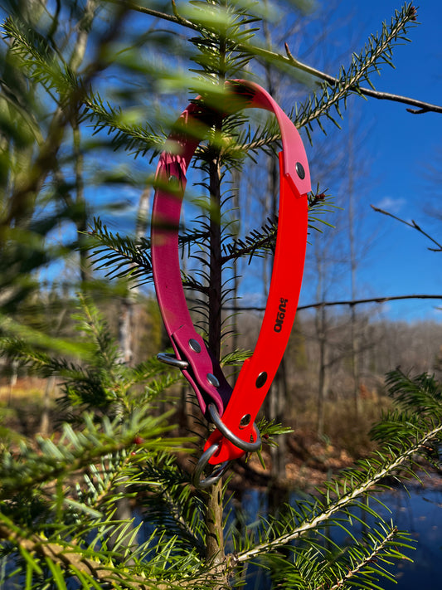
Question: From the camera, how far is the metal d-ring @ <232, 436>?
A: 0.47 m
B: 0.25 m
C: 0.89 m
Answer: B

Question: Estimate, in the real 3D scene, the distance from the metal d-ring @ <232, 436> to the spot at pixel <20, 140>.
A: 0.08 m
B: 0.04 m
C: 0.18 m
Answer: C

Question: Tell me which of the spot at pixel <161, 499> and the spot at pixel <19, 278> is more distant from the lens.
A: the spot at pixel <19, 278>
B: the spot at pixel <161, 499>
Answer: B

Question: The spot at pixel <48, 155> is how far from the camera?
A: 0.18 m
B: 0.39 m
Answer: A

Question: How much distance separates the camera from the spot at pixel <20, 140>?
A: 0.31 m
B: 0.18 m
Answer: B

